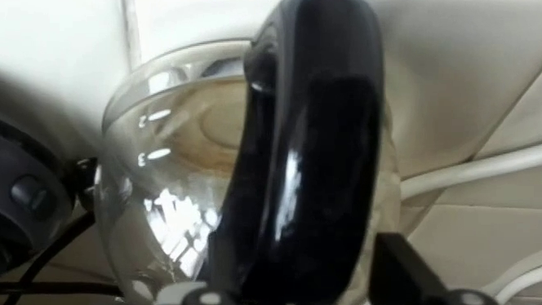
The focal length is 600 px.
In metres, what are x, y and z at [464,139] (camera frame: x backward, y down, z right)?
(-0.283, -0.005, 0.085)

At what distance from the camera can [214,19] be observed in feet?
0.692

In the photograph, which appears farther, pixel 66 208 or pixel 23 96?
pixel 66 208

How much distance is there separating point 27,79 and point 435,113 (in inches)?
6.68

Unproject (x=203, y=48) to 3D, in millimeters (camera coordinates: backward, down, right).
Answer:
(-207, -35, -23)

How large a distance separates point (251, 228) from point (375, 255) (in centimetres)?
4.2

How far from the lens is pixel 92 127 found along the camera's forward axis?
26.8 cm

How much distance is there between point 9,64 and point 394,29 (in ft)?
0.474

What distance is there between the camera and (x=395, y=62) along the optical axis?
0.236 m

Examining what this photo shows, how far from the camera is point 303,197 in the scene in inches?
5.35

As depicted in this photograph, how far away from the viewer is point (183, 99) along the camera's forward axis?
19.5 cm

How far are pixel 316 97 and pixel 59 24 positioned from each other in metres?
0.118

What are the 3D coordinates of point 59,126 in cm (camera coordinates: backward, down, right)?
(-26.4, -1.2, -9.6)

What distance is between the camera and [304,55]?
0.139 meters

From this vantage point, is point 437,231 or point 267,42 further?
point 437,231

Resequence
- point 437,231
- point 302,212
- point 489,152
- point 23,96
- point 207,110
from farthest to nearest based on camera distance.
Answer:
point 437,231, point 489,152, point 23,96, point 207,110, point 302,212

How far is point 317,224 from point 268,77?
3.9cm

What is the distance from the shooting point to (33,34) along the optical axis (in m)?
0.213

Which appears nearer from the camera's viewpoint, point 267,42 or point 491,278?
point 267,42

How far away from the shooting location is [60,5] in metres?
0.202

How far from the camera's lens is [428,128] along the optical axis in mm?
275

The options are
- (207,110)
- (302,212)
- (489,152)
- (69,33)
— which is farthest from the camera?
(489,152)

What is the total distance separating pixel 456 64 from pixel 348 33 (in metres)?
0.108
